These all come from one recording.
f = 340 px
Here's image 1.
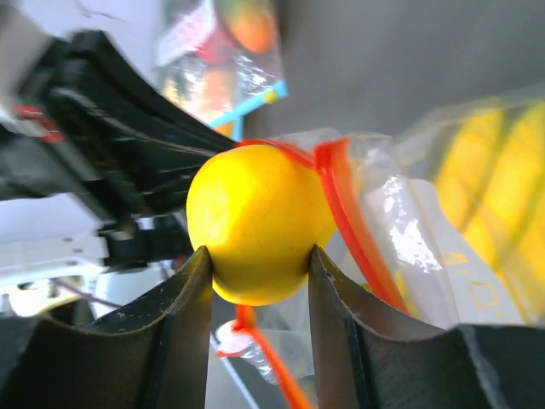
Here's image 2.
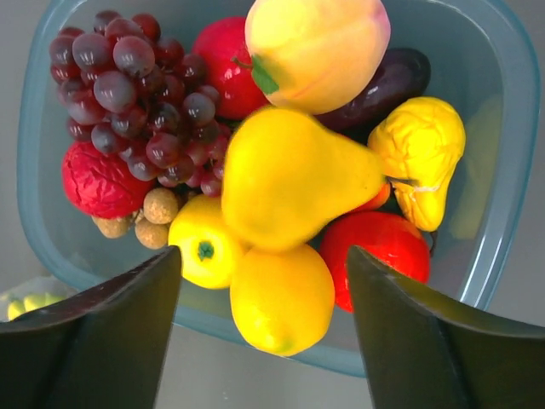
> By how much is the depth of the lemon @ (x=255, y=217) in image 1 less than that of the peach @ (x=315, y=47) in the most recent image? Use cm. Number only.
4.3
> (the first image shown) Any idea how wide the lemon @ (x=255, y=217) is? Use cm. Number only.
6.2
